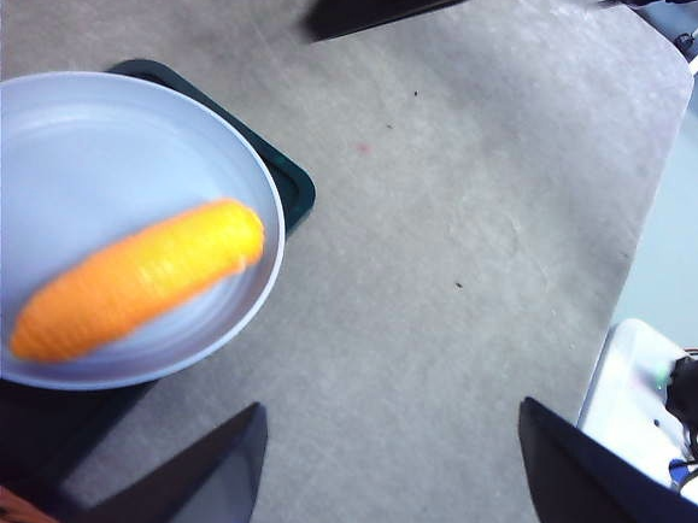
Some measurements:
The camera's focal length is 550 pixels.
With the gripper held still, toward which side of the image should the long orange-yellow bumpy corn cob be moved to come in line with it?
right
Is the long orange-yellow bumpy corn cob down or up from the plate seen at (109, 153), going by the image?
down
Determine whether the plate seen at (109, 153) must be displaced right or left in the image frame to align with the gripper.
right
